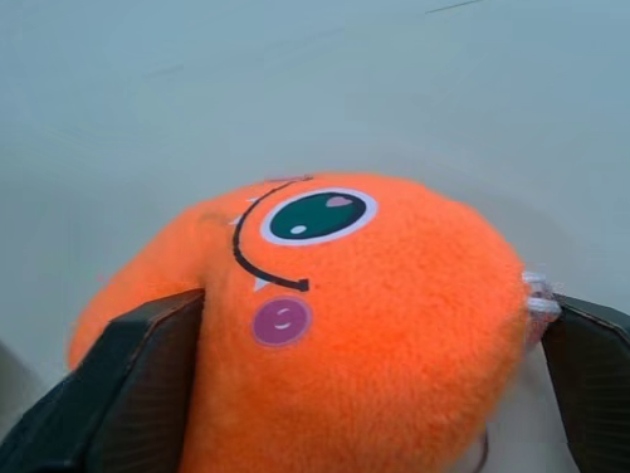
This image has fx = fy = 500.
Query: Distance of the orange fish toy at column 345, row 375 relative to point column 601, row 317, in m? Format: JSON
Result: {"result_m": 0.042}
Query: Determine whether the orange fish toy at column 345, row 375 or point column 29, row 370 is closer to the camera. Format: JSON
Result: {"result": "orange fish toy at column 345, row 375"}
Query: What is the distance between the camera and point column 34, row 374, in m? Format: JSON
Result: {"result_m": 0.143}
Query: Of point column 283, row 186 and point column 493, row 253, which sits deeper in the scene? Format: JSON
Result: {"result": "point column 283, row 186"}
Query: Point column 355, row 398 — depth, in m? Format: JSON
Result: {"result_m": 0.070}
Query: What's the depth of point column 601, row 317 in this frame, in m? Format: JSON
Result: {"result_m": 0.075}
